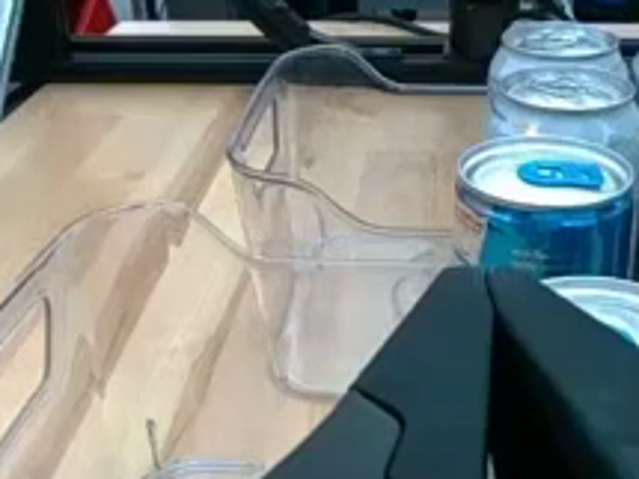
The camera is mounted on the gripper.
the spot at pixel (31, 156) z distance from camera:
67.1 cm.
the spot at pixel (628, 272) z distance from camera:
28.3 cm.
the spot at pixel (144, 40) z distance from camera:
84.5 cm.
the spot at pixel (503, 22) z distance from camera:
73.0 cm.
